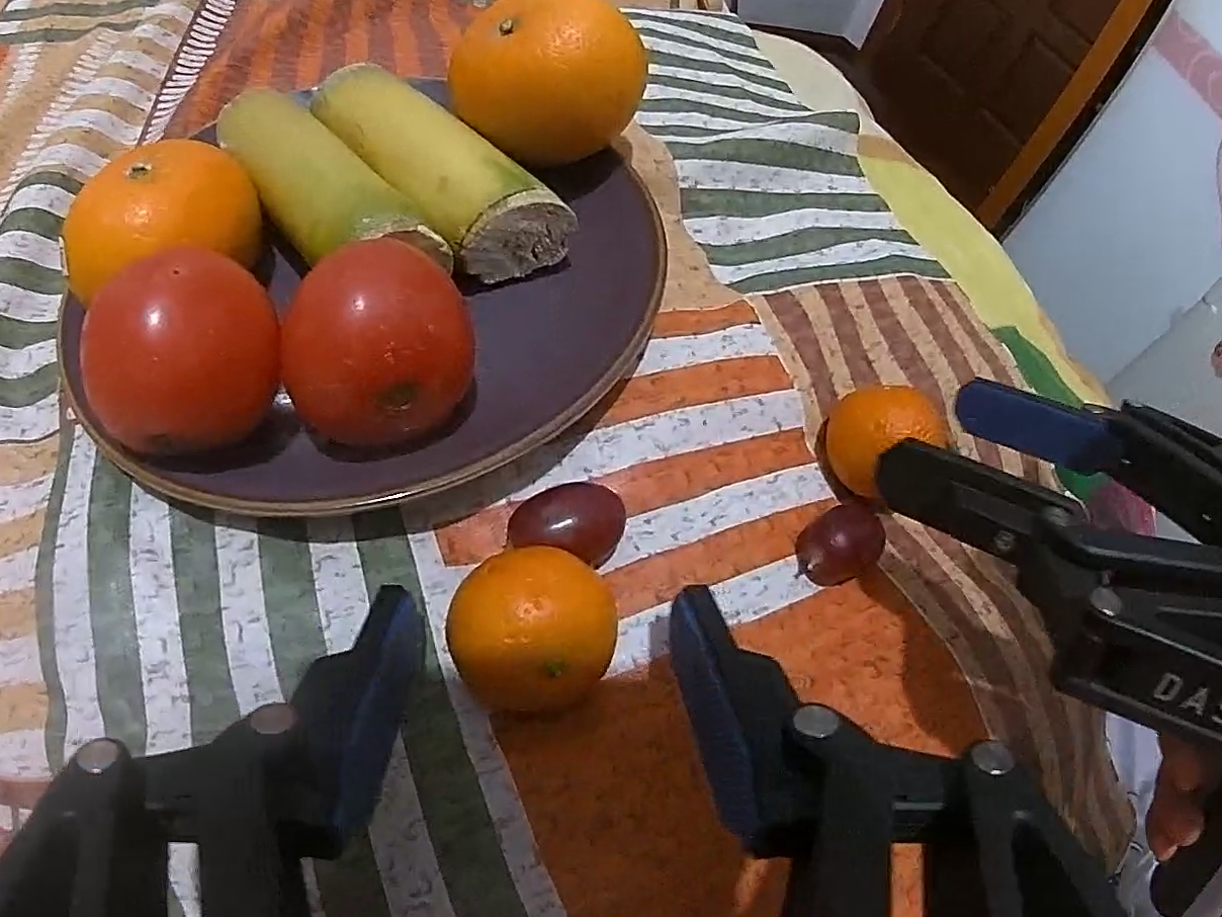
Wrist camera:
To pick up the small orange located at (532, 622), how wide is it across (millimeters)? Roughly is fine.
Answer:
33 mm
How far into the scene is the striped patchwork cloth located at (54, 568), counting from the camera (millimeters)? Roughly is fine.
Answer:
117 mm
